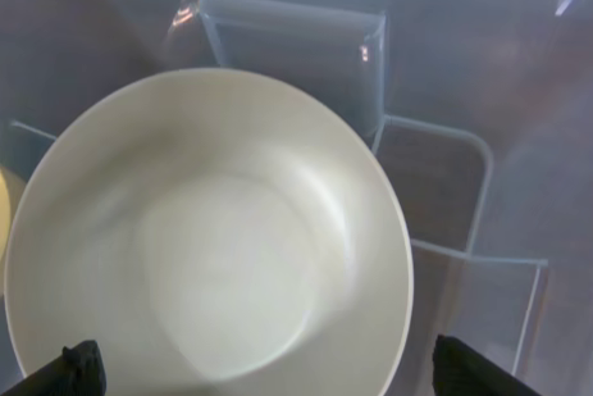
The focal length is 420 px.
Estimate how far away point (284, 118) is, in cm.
21.5
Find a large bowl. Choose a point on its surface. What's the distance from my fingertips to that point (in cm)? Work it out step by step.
Where the fingertips would meet: at (256, 363), depth ≈ 9.5 cm
Large bowl: at (208, 246), depth ≈ 24.8 cm
Ahead = object depth − fingertip depth = 24.8 − 9.5 = 15.3 cm
Right of the fingertips ≈ -2.9 cm
Down from the fingertips ≈ -1.4 cm
Straight-line distance = √(ahead² + right² + down²) = √(15.3² + (-2.9)² + (-1.4)²) = 15.6 cm
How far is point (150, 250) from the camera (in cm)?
25.3
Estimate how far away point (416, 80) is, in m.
0.225
